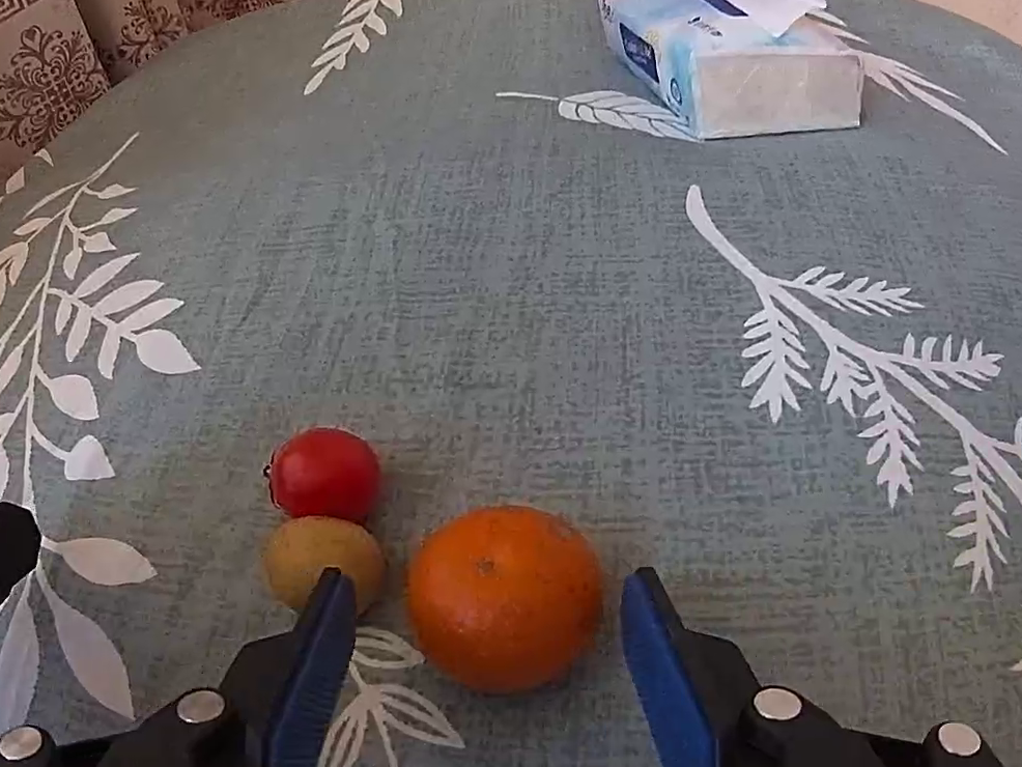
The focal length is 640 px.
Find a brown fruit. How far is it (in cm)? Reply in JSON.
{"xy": [303, 547], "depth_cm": 13.5}
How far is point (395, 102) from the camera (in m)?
0.308
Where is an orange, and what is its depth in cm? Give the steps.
Pixel: (504, 585)
Endpoints: (407, 599), (601, 599)
Apparent size = 601 - 407 = 194 px
Real size ≈ 3.8 cm
Depth = focal length * real size / apparent size = 640 * 3.8 / 194 = 12.5 cm
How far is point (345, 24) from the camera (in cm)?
38.7
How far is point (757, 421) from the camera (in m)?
0.161
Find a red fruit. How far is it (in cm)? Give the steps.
Pixel: (325, 472)
Endpoints: (266, 468), (379, 478)
Apparent size = sqrt((379 - 266)^2 + (478 - 468)^2) = 113 px
Real size ≈ 2.8 cm
Depth = focal length * real size / apparent size = 640 * 2.8 / 113 = 15.9 cm
